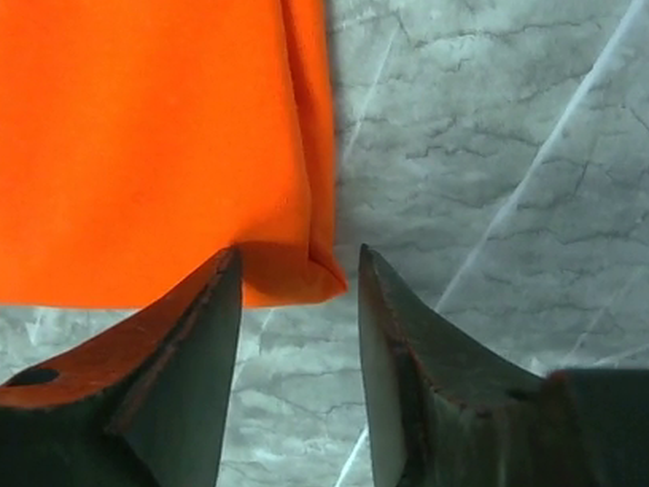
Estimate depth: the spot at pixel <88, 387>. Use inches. 2.9in.
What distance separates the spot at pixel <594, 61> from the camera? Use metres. 0.132m.
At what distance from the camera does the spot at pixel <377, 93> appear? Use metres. 0.145m.
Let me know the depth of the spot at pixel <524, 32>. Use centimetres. 13.2cm.
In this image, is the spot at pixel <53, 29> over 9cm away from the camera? Yes.
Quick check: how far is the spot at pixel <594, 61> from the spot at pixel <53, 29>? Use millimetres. 123mm.
